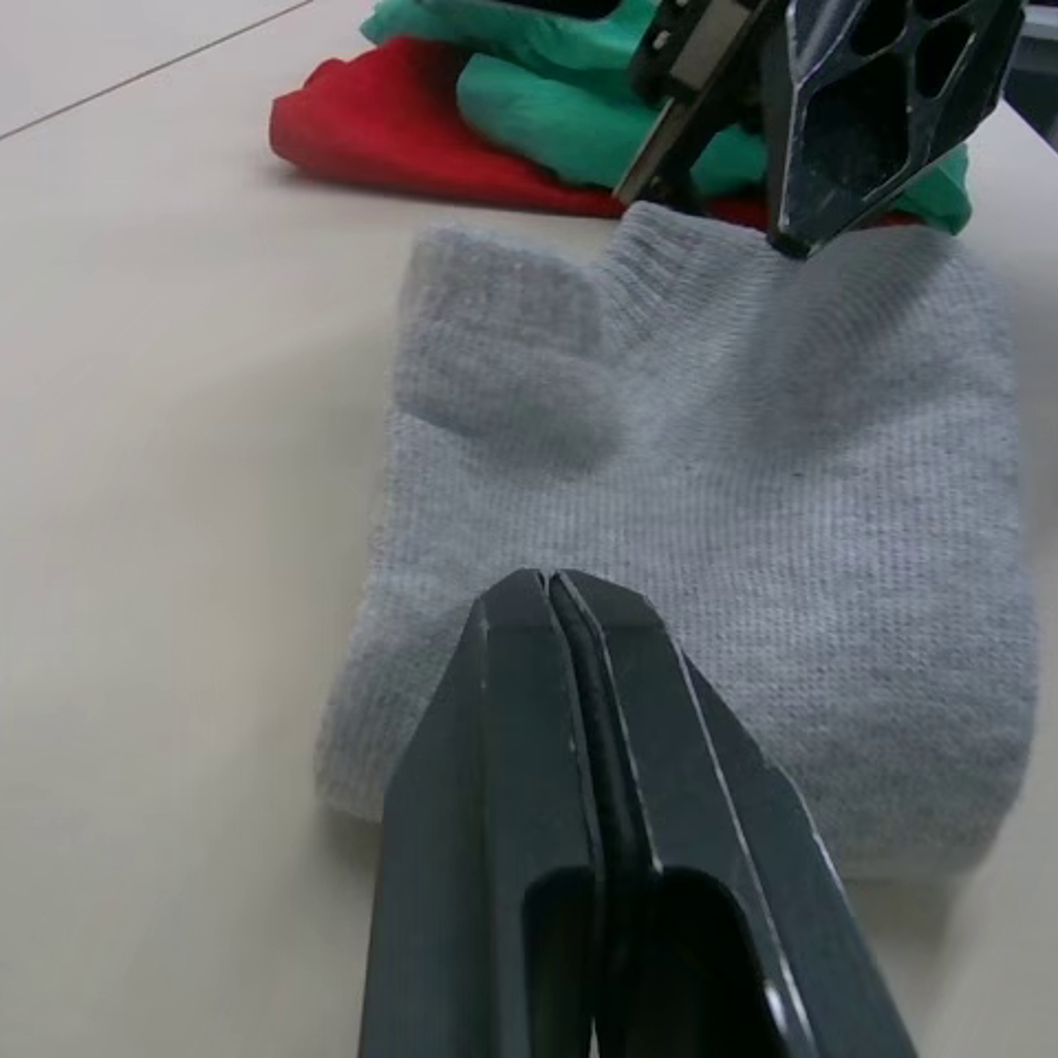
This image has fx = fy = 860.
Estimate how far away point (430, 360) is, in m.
0.113
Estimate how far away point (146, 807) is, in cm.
10.6
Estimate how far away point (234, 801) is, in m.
0.105
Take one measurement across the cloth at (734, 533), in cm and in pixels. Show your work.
Actual size ≈ 7.6 cm
Edges: (387, 491), (1021, 568)
Size in the image = sqrt((1021 - 387)^2 + (568 - 491)^2) = 639 px
